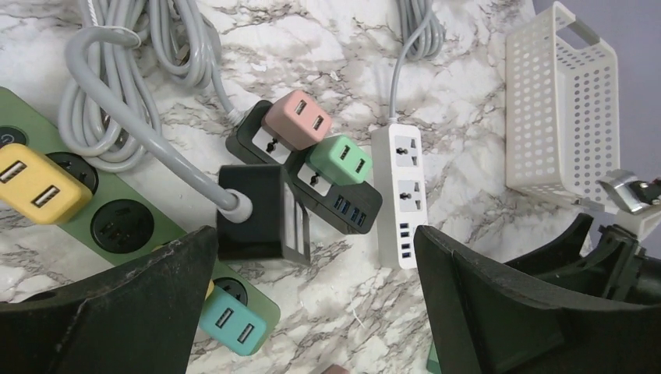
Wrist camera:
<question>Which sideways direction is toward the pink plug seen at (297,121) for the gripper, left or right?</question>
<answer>left</answer>
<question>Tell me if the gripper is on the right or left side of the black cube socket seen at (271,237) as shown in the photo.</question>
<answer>right</answer>
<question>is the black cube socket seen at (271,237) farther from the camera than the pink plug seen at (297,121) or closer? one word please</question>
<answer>closer</answer>
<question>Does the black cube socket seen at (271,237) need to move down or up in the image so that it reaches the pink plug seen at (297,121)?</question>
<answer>up</answer>
